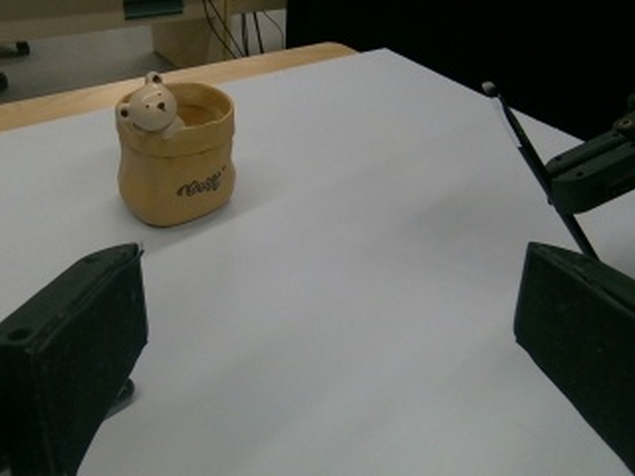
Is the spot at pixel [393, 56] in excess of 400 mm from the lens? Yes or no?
Yes
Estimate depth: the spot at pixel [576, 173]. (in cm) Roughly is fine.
22
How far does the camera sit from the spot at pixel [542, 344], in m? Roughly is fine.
0.09
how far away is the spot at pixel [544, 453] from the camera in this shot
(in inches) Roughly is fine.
9
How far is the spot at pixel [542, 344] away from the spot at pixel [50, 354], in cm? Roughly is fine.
9
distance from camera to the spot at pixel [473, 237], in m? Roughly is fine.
0.35
